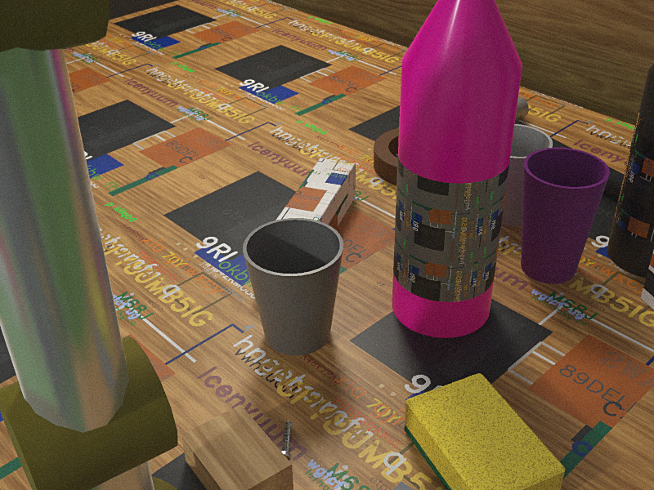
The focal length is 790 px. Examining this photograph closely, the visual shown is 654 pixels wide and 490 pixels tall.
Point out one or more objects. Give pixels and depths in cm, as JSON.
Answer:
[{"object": "cup", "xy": [558, 211], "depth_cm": 68.5}, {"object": "bolt", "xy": [286, 440], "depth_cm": 58.2}]

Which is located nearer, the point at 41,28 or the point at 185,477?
the point at 41,28

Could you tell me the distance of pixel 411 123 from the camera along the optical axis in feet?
1.92

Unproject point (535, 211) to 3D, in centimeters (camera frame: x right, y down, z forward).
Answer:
(18.5, -2.9, 70.1)

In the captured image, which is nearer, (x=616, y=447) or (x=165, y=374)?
(x=616, y=447)

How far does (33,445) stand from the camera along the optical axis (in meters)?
0.39

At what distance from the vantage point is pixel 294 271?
68.9cm

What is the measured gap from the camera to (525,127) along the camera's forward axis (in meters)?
0.83

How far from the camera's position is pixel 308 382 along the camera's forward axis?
2.099ft

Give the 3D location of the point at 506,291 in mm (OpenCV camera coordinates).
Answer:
(166, 44, 731)

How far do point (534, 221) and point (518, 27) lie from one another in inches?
23.80

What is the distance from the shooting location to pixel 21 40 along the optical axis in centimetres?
27.5

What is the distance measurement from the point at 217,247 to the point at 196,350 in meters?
0.15

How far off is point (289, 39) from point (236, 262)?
0.60 metres

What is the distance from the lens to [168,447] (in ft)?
1.42

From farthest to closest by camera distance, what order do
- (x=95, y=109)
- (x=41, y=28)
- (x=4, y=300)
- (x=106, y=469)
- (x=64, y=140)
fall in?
(x=95, y=109)
(x=106, y=469)
(x=4, y=300)
(x=64, y=140)
(x=41, y=28)

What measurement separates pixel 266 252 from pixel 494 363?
21.2 centimetres

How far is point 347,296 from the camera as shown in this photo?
72.9 centimetres
